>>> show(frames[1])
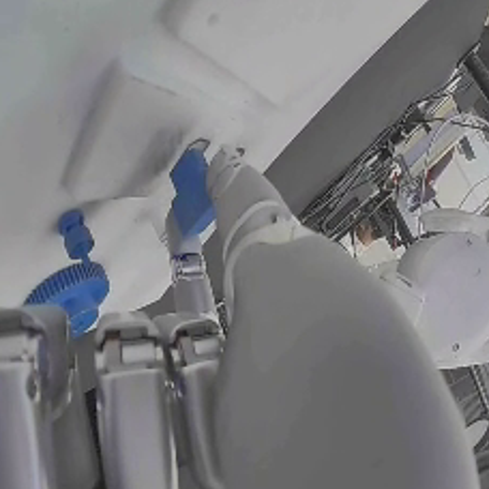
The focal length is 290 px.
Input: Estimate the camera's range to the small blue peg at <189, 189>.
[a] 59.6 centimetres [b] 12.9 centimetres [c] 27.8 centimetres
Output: [b]
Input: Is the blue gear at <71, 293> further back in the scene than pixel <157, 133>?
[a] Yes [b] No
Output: [a]
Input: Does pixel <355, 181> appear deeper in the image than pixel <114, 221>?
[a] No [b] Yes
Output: [b]
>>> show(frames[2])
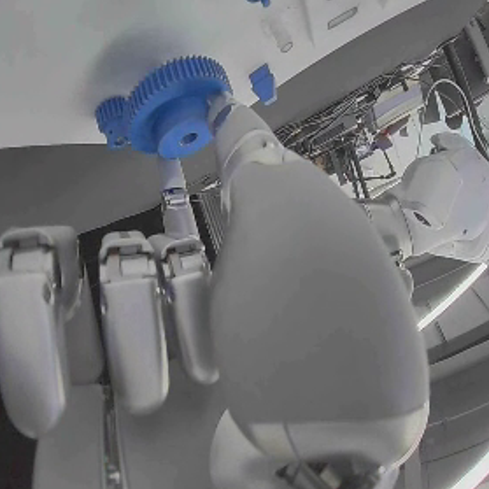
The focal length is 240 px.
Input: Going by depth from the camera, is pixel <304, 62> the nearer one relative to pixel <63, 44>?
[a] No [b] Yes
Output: [a]
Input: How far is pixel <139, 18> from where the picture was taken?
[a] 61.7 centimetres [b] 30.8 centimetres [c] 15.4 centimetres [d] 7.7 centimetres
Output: [d]
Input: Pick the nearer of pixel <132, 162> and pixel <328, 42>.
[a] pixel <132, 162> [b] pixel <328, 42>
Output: [b]
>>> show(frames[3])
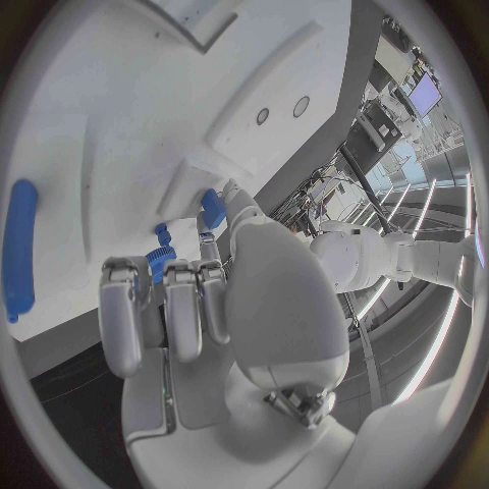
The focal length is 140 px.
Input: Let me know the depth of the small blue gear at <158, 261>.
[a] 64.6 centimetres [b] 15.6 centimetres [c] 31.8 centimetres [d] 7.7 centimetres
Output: [b]
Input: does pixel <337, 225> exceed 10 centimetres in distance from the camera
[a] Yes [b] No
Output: [a]
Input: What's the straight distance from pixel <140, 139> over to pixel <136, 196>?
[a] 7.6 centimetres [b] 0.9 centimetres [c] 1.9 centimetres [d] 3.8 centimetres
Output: [d]
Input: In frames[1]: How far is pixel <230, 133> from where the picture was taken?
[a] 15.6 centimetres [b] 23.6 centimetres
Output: [a]
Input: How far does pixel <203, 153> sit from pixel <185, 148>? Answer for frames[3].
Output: 1.8 centimetres
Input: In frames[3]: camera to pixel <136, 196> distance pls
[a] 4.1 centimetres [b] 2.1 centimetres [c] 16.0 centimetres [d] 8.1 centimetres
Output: [d]
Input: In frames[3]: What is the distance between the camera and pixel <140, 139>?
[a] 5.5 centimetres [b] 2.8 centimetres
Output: [a]
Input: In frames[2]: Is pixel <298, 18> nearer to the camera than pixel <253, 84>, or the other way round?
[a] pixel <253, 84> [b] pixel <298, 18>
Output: [b]
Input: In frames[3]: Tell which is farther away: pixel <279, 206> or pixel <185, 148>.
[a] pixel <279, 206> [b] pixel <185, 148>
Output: [a]
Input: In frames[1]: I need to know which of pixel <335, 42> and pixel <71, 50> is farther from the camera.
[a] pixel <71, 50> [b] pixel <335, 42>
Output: [b]
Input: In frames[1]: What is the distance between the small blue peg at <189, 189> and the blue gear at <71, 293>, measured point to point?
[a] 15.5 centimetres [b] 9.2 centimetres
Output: [b]
